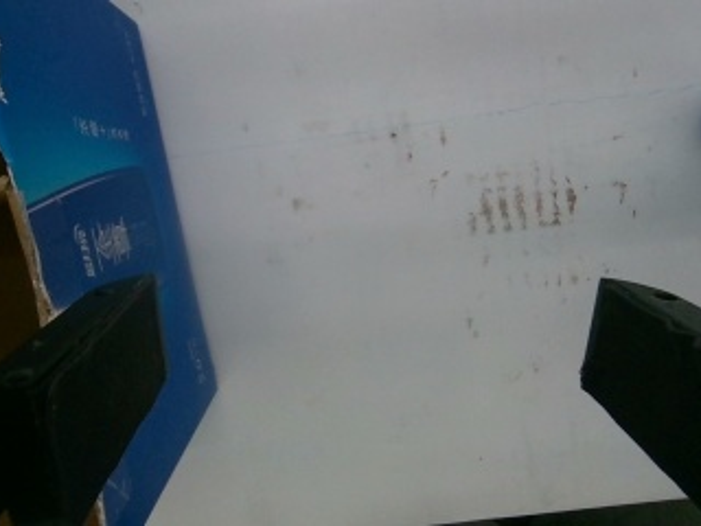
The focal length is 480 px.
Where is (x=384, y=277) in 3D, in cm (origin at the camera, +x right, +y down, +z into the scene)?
(2.2, 1.0, 32.5)

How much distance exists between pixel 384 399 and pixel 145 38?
0.288 metres

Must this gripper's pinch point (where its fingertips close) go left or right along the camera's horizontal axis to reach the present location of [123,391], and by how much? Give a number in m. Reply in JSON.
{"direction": "left", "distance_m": 0.042}

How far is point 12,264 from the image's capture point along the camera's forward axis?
268 mm

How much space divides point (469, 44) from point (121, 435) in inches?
11.67

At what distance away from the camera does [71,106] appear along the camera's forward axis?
0.187 metres

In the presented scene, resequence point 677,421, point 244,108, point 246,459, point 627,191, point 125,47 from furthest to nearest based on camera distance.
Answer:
point 246,459, point 627,191, point 244,108, point 125,47, point 677,421

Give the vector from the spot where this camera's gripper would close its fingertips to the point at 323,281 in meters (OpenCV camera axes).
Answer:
(-0.023, 0.006, 0.210)

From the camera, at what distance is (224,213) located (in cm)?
30.9

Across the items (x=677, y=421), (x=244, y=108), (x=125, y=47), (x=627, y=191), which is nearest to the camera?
(x=677, y=421)

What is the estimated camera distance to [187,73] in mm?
290

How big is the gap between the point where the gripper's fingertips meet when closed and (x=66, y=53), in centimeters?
17.3

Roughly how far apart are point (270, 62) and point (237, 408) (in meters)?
0.237

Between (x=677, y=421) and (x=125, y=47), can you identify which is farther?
(x=125, y=47)

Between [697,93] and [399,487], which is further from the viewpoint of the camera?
[399,487]

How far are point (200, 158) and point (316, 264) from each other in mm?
102

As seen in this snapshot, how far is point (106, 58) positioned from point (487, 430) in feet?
1.119

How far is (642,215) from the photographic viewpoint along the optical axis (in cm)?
32.6

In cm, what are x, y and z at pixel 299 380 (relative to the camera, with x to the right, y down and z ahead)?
(-3.7, 8.4, 33.7)

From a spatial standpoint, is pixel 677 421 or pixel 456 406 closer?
pixel 677 421

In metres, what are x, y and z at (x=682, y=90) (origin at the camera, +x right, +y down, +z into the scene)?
(0.209, -0.109, 0.311)

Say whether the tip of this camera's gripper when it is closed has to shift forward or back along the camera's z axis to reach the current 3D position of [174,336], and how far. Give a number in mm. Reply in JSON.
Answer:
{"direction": "forward", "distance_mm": 156}

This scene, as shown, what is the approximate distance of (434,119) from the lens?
305 mm

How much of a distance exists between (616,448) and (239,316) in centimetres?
29.5

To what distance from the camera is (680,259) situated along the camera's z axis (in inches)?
13.18

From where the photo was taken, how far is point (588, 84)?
1.006 feet

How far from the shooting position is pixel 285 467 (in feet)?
1.151
